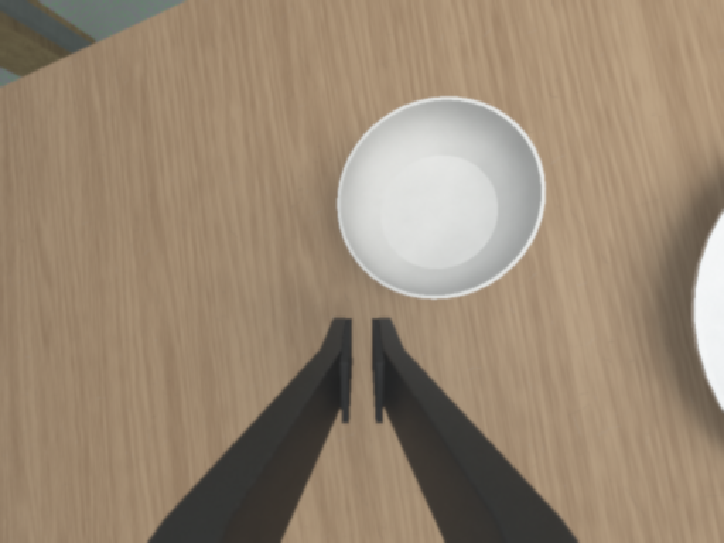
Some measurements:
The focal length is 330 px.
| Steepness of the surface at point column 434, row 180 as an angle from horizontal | 0° |
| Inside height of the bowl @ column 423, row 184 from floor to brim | 4.0cm |
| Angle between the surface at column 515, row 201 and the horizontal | 55° |
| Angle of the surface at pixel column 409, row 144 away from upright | 36° |
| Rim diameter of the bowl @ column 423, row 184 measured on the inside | 11.2cm |
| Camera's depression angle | 74° |
